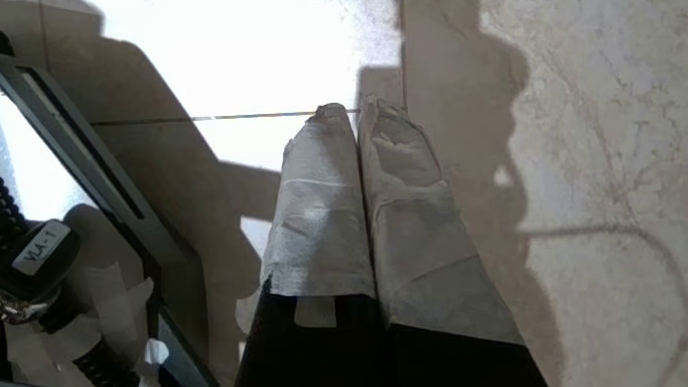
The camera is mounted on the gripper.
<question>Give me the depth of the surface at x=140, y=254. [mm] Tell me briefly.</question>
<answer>The camera sees the surface at x=140, y=254 at a depth of 410 millimetres.</answer>
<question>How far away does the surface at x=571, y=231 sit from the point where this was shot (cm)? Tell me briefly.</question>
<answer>The surface at x=571, y=231 appears at a camera distance of 65.0 centimetres.</answer>
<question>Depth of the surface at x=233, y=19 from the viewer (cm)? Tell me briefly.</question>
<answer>Relative to the camera, the surface at x=233, y=19 sits at a depth of 58.7 centimetres.</answer>
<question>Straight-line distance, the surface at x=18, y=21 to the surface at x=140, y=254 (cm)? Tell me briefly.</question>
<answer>The surface at x=140, y=254 lies at a distance from the surface at x=18, y=21 of about 31.1 centimetres.</answer>
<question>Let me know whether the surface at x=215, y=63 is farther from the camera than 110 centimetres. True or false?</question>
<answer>False</answer>
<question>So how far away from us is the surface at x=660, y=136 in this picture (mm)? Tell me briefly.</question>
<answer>The z-distance from the camera to the surface at x=660, y=136 is 629 millimetres.</answer>
